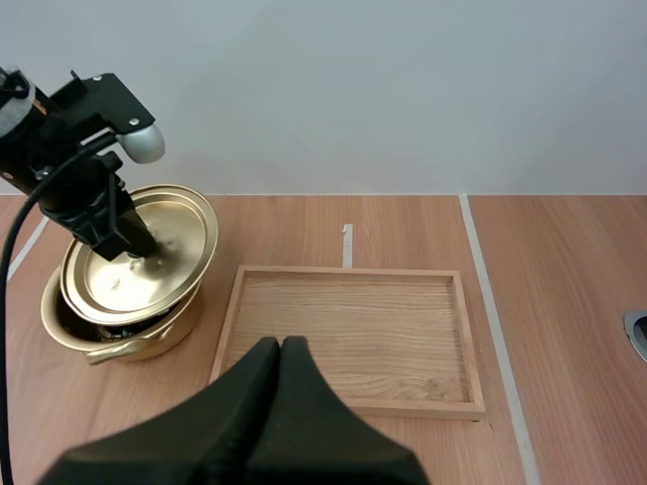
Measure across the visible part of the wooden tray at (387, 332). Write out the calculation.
Actual span ≈ 25.8 cm
Edges: (221, 333), (472, 346)
Span in pixels = √((472 − 221)² + (346 − 333)²) = 251 px
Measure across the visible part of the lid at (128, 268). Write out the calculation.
Actual span ≈ 16.9 cm
Edges: (76, 312), (208, 202)
Span in pixels = √((208 − 76)² + (312 − 202)²) = 172 px
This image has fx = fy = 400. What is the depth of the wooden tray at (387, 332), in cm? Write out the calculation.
Distance from the camera = focal length × actual span / span in pixels = 400 × 25.8 / 251 = 41.1 cm
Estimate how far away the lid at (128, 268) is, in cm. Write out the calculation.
Distance from the camera = focal length × actual span / span in pixels = 400 × 16.9 / 172 = 39.3 cm
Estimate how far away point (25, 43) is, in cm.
43.1
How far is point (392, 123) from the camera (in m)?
0.485
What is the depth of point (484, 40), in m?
0.403
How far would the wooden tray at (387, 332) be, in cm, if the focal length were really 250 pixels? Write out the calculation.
Distance from the camera = focal length × actual span / span in pixels = 250 × 25.8 / 251 = 25.7 cm
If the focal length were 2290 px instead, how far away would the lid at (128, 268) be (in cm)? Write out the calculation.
Distance from the camera = focal length × actual span / span in pixels = 2290 × 16.9 / 172 = 225.0 cm
